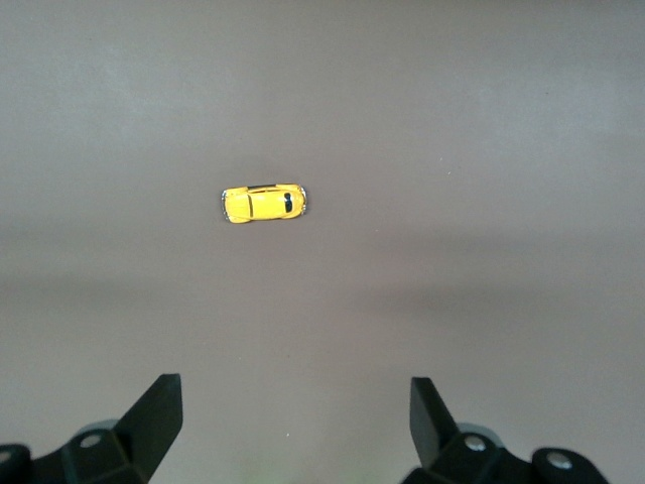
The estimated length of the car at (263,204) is 4 inches.
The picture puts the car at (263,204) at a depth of 20 inches.
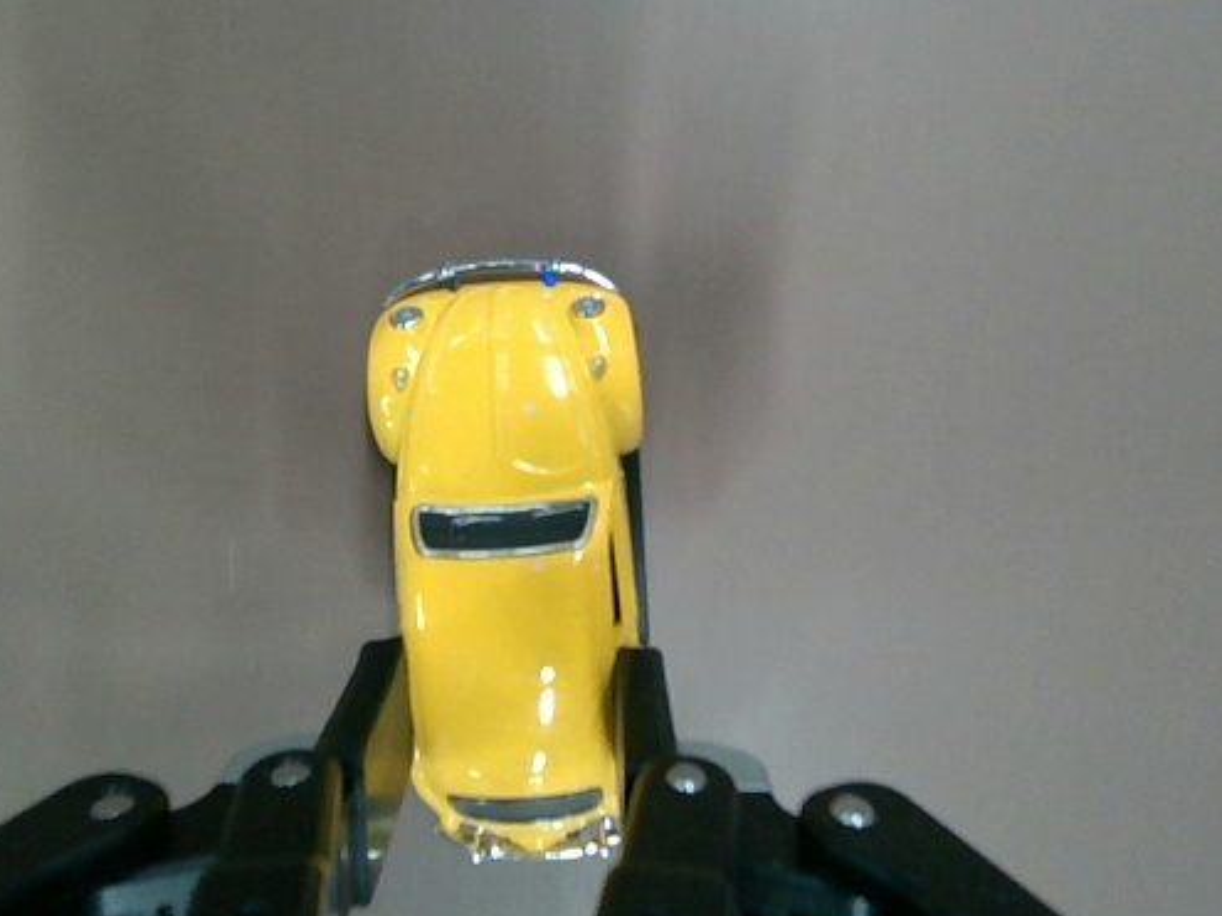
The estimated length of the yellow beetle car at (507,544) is 4 inches.
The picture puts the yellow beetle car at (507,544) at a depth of 6 inches.
